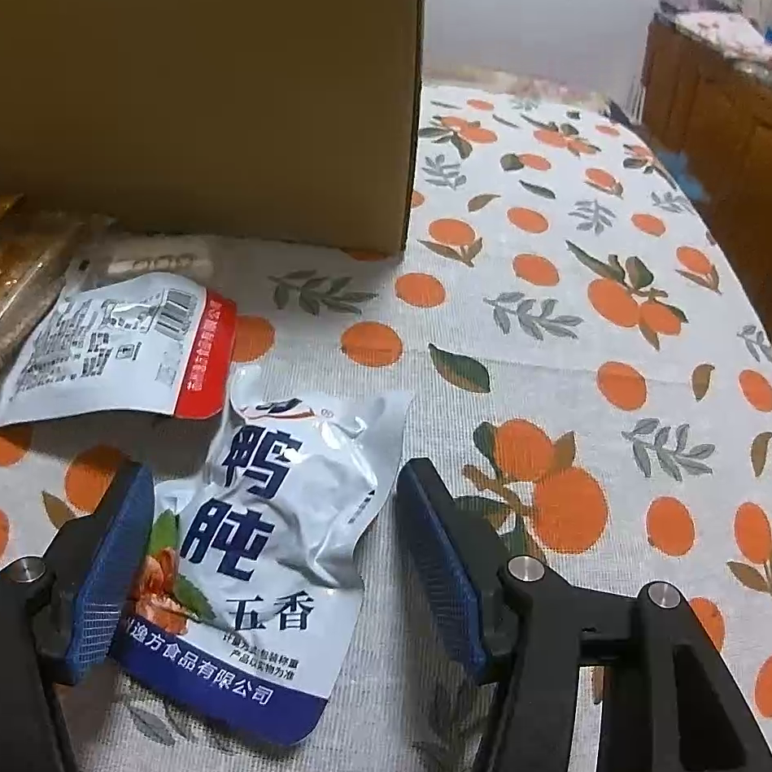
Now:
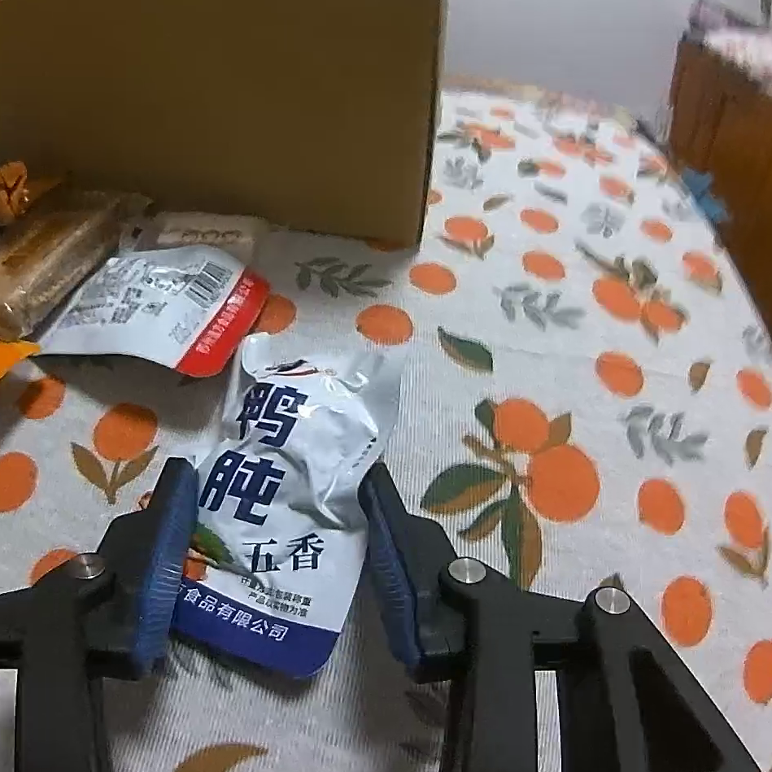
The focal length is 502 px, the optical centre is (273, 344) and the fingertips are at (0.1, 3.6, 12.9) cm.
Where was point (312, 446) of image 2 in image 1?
[305, 499]
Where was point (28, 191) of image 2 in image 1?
out of view
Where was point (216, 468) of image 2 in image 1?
[199, 517]
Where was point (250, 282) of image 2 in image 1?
[218, 305]
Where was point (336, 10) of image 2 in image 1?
[307, 2]
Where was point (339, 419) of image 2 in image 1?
[335, 469]
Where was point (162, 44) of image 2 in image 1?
[117, 47]
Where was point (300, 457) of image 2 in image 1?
[291, 510]
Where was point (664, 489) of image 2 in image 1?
[673, 507]
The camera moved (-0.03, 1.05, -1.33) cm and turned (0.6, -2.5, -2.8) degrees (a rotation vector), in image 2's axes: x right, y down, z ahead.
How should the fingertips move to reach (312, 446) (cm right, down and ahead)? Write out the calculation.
Match in image 1: (305, 499)
Lens distortion: small
With the camera's turn undone = (305, 499) rotated by (-0.6, 2.5, 2.8) degrees = (319, 507)
Disparity in y = 507 − 446 = 61 px
Pixels from centre = 507 − 344 = 163 px
Depth = (focal length × move down − pixels from centre × move ahead) / disparity = (502 × 1.05 − 163 × (-1.33)) / 61 = (527.1 − (-216.79)) / 61 = 743.89 / 61 = 12.2 cm
Right of the camera = (x − centre x) × depth / focal length = (312 − 273) × 12.2 / 502 = 0.9 cm
Down from the camera = (y − centre y) × depth / focal length = (446 − 344) × 12.2 / 502 = 2.5 cm
Offset = (right, down, depth) − fingertips = (0.9, 2.5, 12.2) − (0.1, 3.6, 12.9) = (0.8, -1.1, -0.7) cm
Between the fingers? maybe
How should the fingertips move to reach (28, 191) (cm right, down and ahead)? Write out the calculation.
Match in image 1: out of view, so can't triangulate
Estimated depth ≈ 20.2 cm
Right of the camera ≈ -11.2 cm
Down from the camera ≈ -7.0 cm
Offset = (right, down, depth) − fingertips = (-11.2, -7.0, 20.2) − (0.1, 3.6, 12.9) = (-11.3, -10.6, 7.3) cm
Between the fingers? no
